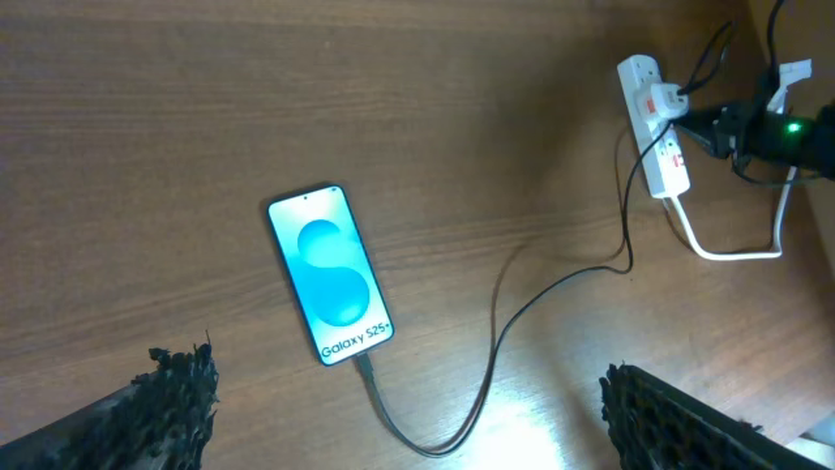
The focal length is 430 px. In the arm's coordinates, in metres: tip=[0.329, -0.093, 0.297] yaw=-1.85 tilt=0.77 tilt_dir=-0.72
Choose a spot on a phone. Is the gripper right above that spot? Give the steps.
Phone: pixel (311, 217)
Where the gripper would land: (282, 343)
Error right in the picture: about 0.016 m
Error up in the picture: about 0.116 m
Picture right, in the arm's axes = (cos(yaw), sin(yaw)) = (cos(-1.85), sin(-1.85)) = (-0.276, -0.961)
Picture up, in the arm's axes = (-sin(yaw), cos(yaw)) = (0.961, -0.276)
Move = error right * picture right + error up * picture up = 0.016 * (-0.276, -0.961) + 0.116 * (0.961, -0.276) = (0.107, -0.047) m
Target = tip + move = (0.329, -0.093) + (0.107, -0.047) = (0.436, -0.140) m
Distance to move = sqrt(0.107^2 + (-0.047)^2) = 0.117 m
Lined up (within 0.02 m)? 0.117 >= 0.02, so no
